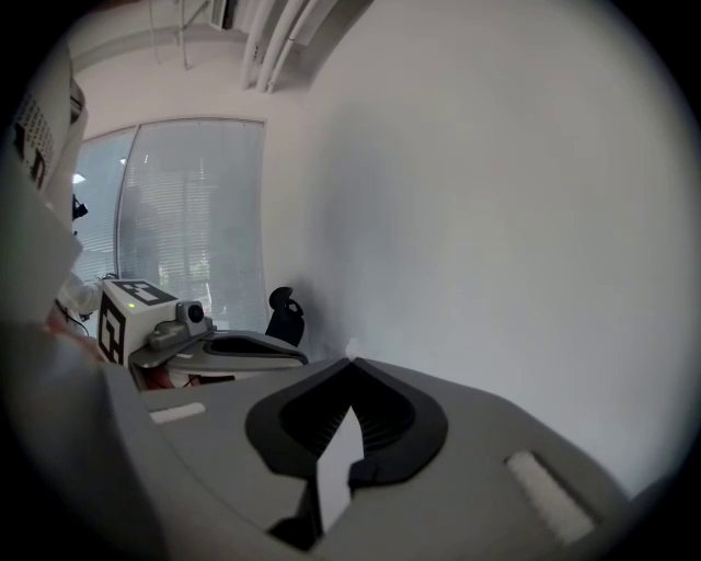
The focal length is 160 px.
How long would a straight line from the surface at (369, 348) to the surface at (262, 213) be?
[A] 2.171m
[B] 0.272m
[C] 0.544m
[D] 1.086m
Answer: [D] 1.086m
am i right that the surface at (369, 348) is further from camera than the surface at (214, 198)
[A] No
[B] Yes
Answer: [A] No
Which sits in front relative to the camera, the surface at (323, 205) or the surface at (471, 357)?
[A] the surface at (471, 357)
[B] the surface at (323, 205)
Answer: [A] the surface at (471, 357)
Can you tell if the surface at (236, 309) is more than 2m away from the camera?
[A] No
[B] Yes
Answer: [A] No
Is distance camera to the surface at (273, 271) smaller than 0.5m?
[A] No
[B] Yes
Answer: [A] No
